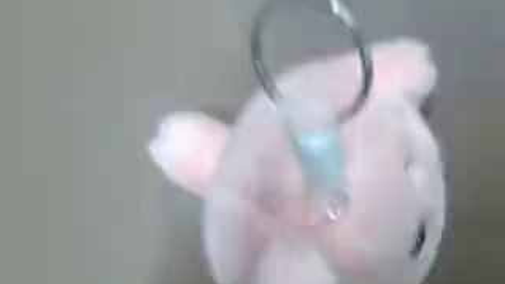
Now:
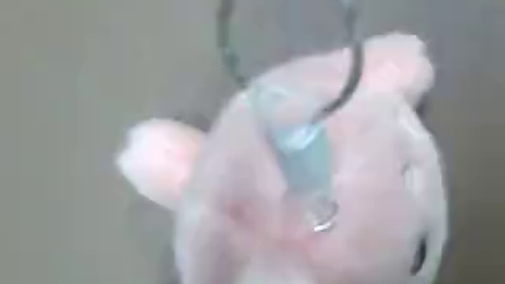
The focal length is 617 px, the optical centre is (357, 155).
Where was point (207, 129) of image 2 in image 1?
[232, 122]
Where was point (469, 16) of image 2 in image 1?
[470, 17]
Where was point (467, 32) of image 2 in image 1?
[468, 32]
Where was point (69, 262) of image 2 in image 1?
[100, 242]
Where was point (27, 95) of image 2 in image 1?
[62, 89]
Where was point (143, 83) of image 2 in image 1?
[168, 78]
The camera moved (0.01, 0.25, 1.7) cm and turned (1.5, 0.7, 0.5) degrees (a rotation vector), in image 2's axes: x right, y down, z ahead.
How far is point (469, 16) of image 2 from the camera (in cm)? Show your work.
Match in image 1: (470, 17)
Lens distortion: small
With the camera's turn undone = (470, 17) rotated by (-1.5, -0.7, -0.5) degrees = (460, 33)
Shift in y = 33 - 16 = 17 px
Pixels from centre = 33 - 155 = -122 px
Depth = (focal length * move down - pixels from centre * move ahead) / shift = (617 * 0.25 - (-122) * 1.7) / 17 = (154.25 - (-207.4)) / 17 = 361.65 / 17 = 21.3 cm
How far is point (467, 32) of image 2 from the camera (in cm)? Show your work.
Match in image 1: (468, 32)
Lens distortion: small
With the camera's turn undone = (468, 32) rotated by (-1.5, -0.7, -0.5) degrees = (459, 48)
Shift in y = 48 - 32 = 16 px
Pixels from centre = 48 - 155 = -107 px
Depth = (focal length * move down - pixels from centre * move ahead) / shift = (617 * 0.25 - (-107) * 1.7) / 16 = (154.25 - (-181.9)) / 16 = 336.15 / 16 = 21.0 cm
